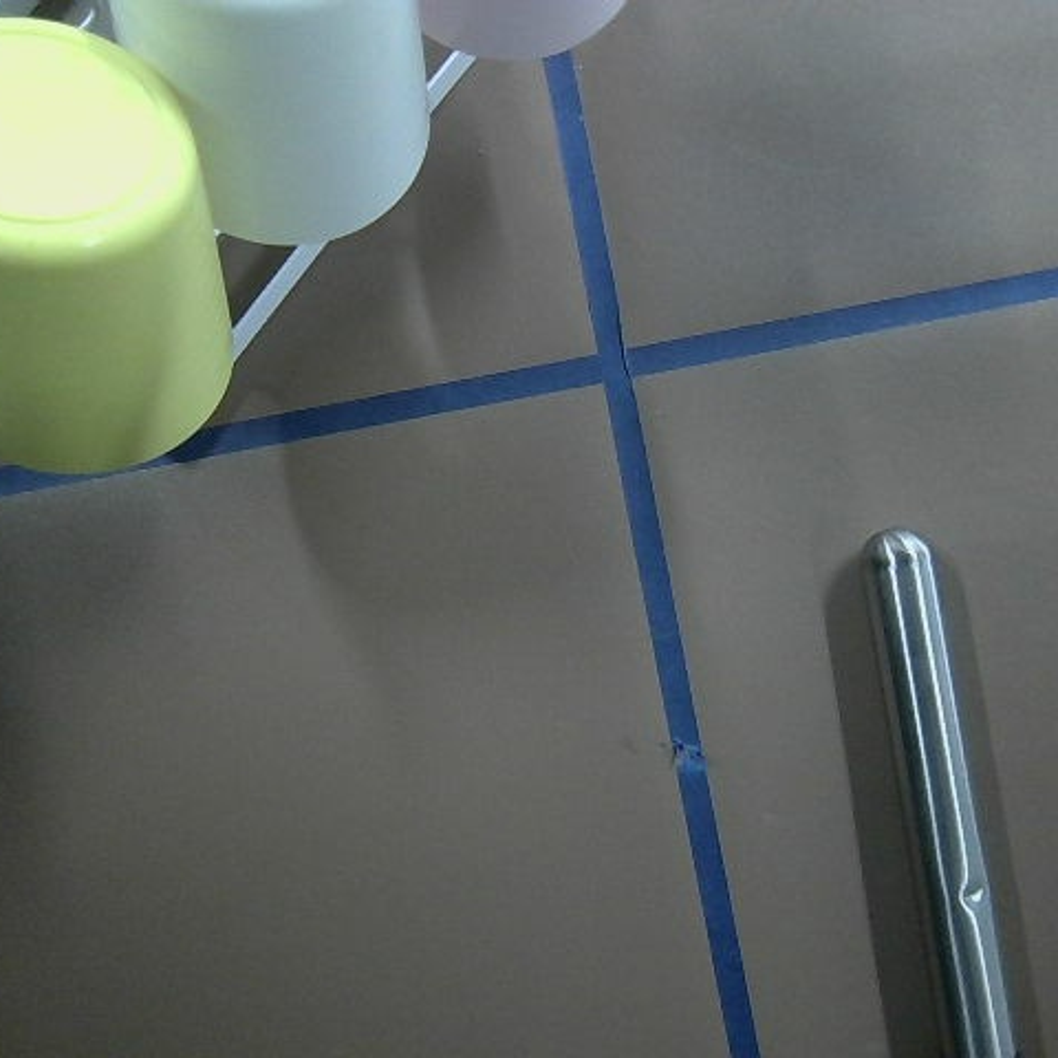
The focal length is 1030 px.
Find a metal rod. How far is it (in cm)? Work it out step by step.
Position in the image: (907, 618)
Opposite edges: (914, 800), (973, 789)
Size in the image = sqrt((973 - 914)^2 + (800 - 789)^2) = 60 px
Actual size ≈ 1.9 cm
Distance = focal length * actual size / size in the image = 1030 * 1.9 / 60 = 32.6 cm
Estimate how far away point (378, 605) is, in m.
0.344
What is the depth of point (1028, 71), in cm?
34.5
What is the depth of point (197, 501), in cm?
34.3
